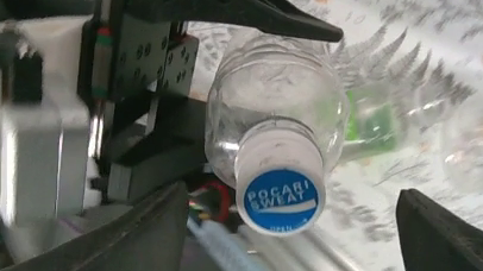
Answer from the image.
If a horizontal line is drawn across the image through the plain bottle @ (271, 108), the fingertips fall below it.
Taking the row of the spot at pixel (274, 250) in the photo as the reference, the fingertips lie above it.
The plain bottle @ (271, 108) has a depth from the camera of 18.0 cm.
